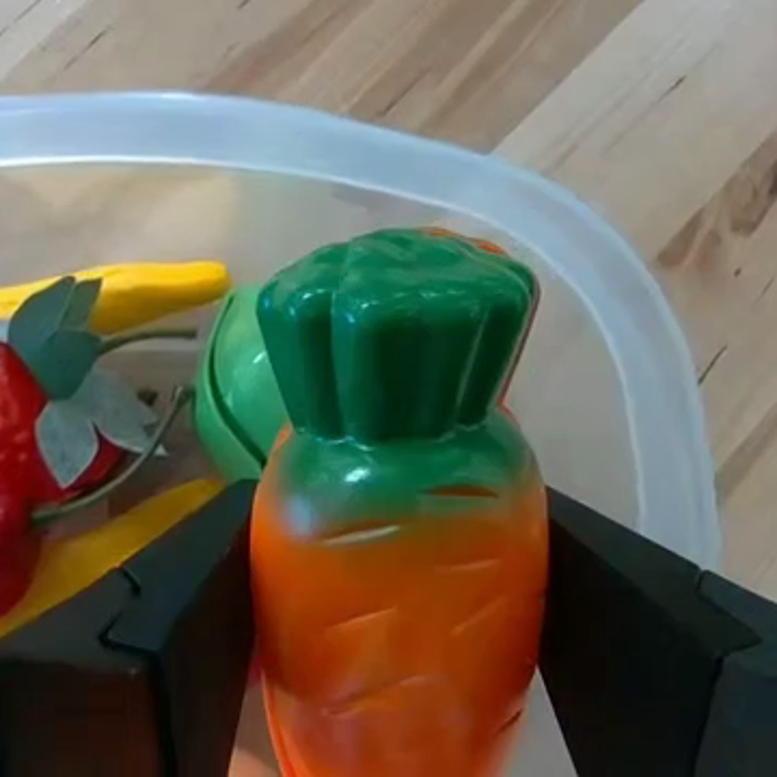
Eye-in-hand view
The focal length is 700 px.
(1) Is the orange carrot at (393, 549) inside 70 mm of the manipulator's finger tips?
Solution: Yes
